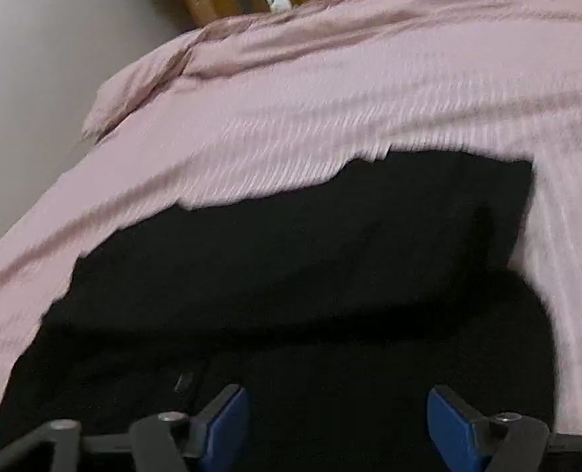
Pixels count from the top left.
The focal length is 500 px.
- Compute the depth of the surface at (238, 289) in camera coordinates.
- 36.6 cm
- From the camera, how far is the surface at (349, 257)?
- 34.0 cm
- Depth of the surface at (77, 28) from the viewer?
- 249.0 cm
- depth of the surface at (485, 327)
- 25.0 cm
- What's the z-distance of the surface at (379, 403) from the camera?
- 23.5 cm
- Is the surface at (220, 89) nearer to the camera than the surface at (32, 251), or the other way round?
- the surface at (32, 251)
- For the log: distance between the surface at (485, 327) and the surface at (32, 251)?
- 60.5 cm
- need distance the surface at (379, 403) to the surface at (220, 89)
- 90.3 cm
